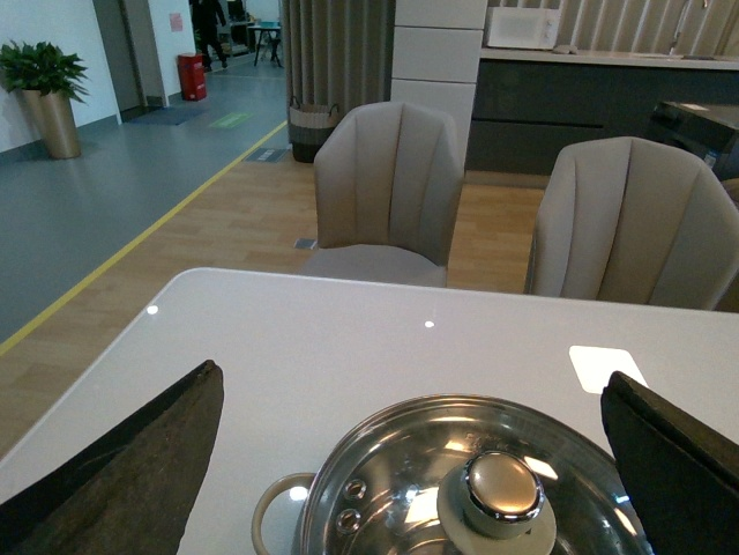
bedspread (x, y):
no bedspread visible
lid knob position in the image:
[502, 487]
